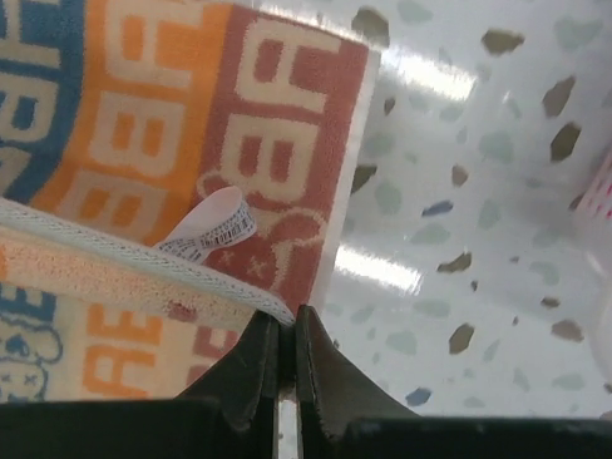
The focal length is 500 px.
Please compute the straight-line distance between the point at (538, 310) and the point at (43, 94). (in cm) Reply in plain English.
Between the point at (538, 310) and the point at (43, 94), the distance is 28.4 cm.
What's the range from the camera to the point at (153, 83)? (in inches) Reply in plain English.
The point at (153, 83) appears at a camera distance of 8.9 in.
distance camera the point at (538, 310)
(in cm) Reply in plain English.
In camera coordinates, the point at (538, 310) has a depth of 28.2 cm.
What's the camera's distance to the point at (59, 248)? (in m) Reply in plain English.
The depth of the point at (59, 248) is 0.149 m.
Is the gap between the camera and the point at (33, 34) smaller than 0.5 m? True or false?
true
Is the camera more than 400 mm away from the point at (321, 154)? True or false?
false
